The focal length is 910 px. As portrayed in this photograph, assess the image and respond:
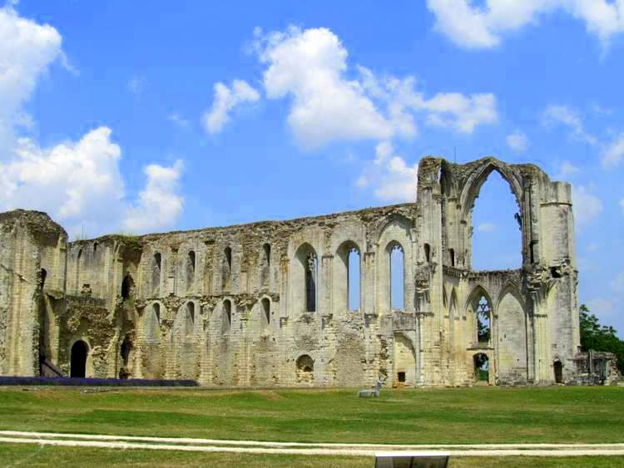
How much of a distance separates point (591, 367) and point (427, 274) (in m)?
8.51

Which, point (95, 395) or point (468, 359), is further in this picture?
point (468, 359)

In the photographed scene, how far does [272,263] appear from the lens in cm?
4669

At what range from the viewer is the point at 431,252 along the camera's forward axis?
4191 centimetres

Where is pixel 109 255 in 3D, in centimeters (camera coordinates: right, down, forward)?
(-1127, 120, 5053)

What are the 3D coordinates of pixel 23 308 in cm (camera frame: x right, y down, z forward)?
(-1362, 354, 4291)

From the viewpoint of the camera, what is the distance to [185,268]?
1959 inches

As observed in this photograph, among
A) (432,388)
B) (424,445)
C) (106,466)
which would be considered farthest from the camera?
(432,388)

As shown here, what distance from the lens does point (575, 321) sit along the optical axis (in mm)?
42250

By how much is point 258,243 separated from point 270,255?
45.0 inches

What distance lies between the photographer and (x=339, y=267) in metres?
45.1

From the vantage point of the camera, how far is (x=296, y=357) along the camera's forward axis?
45156 millimetres

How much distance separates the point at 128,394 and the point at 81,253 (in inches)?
929

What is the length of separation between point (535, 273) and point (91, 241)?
24561 millimetres

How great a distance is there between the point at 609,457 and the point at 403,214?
2937cm

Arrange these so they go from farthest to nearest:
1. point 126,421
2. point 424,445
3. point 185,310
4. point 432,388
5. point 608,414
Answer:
point 185,310, point 432,388, point 608,414, point 126,421, point 424,445

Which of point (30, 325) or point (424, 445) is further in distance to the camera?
point (30, 325)

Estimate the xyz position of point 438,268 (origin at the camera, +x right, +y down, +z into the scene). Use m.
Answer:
(5.81, 1.61, 41.88)

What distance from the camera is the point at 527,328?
43.1 m

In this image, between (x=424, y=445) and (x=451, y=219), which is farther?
(x=451, y=219)

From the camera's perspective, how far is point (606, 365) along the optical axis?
135 ft

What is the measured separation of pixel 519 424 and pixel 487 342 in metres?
25.7

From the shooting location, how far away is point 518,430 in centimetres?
1950
